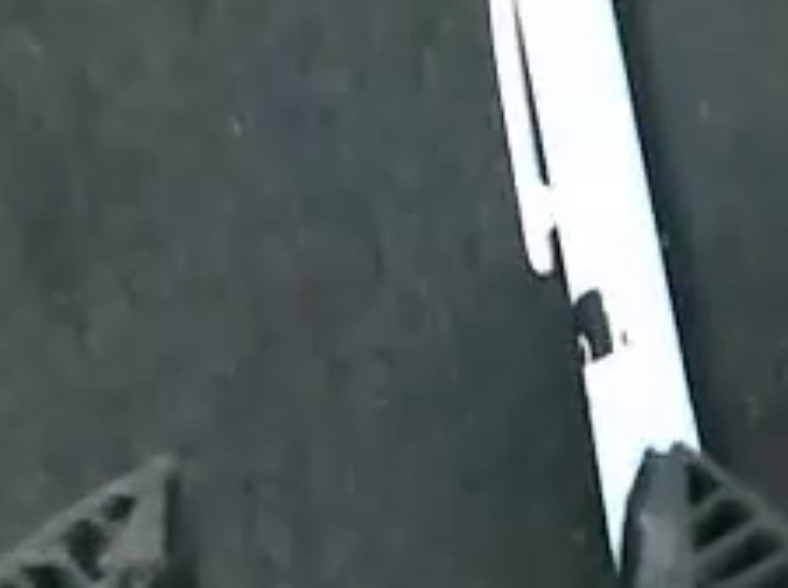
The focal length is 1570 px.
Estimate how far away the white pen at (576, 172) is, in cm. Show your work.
Actual size ~ 1.5 cm
Edge pixels: (515, 185), (642, 160)
Size in the image = sqrt((642 - 515)**2 + (185 - 160)**2) = 129 px
Depth = focal length * actual size / size in the image = 1570 * 1.5 / 129 = 18.3 cm
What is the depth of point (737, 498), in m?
0.122
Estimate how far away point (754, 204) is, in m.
0.184
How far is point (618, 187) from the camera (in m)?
0.183
